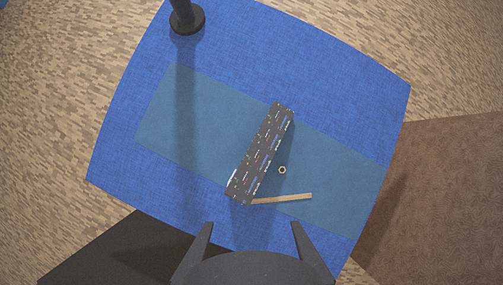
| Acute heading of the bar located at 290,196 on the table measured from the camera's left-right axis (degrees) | 4 |
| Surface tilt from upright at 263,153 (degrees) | 70 |
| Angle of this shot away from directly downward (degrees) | 4 |
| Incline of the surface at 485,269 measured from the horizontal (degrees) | 90 |
